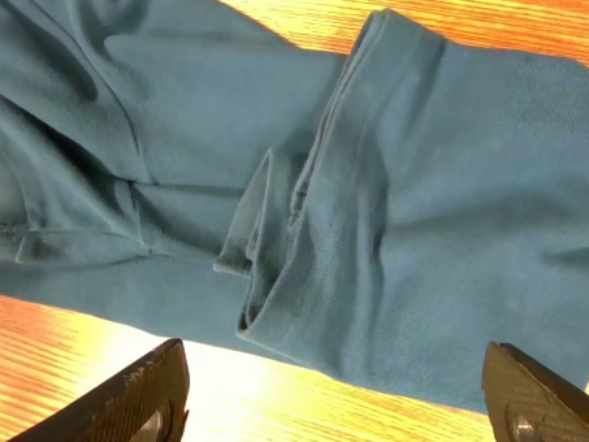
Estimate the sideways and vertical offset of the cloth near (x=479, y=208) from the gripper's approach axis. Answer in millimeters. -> 71 mm right; 23 mm down.
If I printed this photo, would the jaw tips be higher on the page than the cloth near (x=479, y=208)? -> No.
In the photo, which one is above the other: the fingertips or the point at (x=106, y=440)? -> The fingertips.
